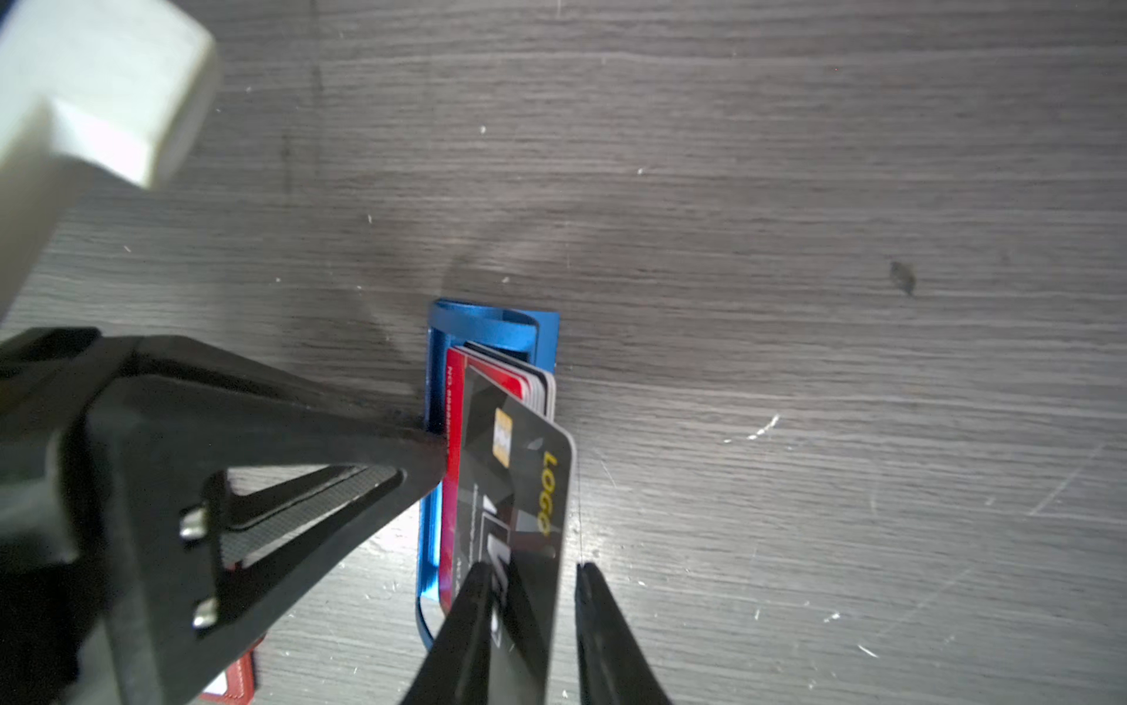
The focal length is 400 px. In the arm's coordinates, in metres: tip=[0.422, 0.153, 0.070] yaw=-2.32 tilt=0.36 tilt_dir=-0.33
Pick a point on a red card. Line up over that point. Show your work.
Red card: pixel (454, 487)
Spot straight below the gripper: (550, 580)
Error right in the picture ≈ -0.034 m
Error up in the picture ≈ 0.009 m
Picture right, in the arm's axes = (cos(yaw), sin(yaw)) = (cos(-2.32), sin(-2.32)) = (-0.681, -0.732)
Picture up, in the arm's axes = (-sin(yaw), cos(yaw)) = (0.732, -0.681)
Move = error right × picture right + error up × picture up = -0.034 × (-0.681, -0.732) + 0.009 × (0.732, -0.681) = (0.030, 0.019) m
Target = tip + move = (0.422, 0.153) + (0.030, 0.019) = (0.452, 0.172) m
Distance to move = √(0.030² + 0.019²) = 0.036 m
Already lined up (within 0.02 m)? 0.036 ≥ 0.02, so no
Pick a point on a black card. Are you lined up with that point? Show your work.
Black card: pixel (518, 487)
Spot straight below the gripper: (550, 580)
Error right in the picture ≈ -0.007 m
Error up in the picture ≈ 0.022 m
Picture right, in the arm's axes = (cos(yaw), sin(yaw)) = (cos(-2.32), sin(-2.32)) = (-0.681, -0.732)
Picture up, in the arm's axes = (-sin(yaw), cos(yaw)) = (0.732, -0.681)
Move = error right × picture right + error up × picture up = -0.007 × (-0.681, -0.732) + 0.022 × (0.732, -0.681) = (0.021, -0.010) m
Target = tip + move = (0.422, 0.153) + (0.021, -0.010) = (0.443, 0.143) m
Distance to move = √(0.021² + (-0.010)²) = 0.023 m
Lined up (within 0.02 m)? 0.023 ≥ 0.02, so no
